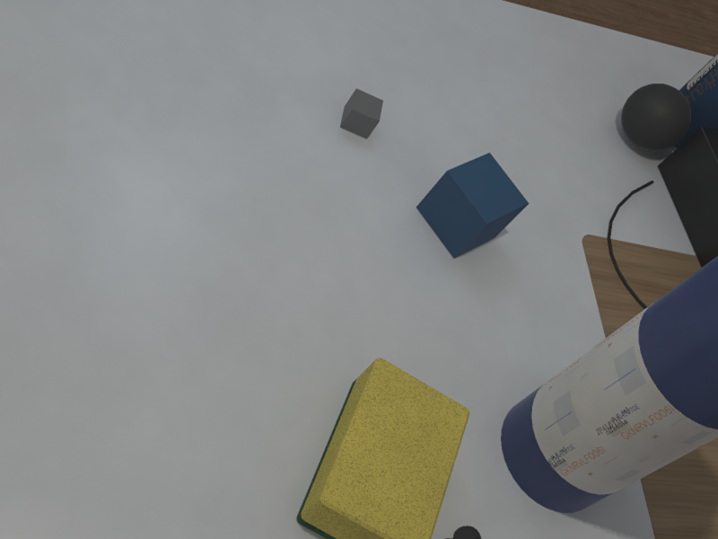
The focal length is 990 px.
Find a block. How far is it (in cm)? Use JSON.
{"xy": [362, 113], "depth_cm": 78.5}
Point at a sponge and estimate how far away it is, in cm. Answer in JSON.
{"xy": [385, 459], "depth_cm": 61.2}
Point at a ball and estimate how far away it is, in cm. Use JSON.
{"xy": [656, 117], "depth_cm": 91.4}
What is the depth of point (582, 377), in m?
0.64
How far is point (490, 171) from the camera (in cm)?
77.3
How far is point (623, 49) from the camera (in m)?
1.04
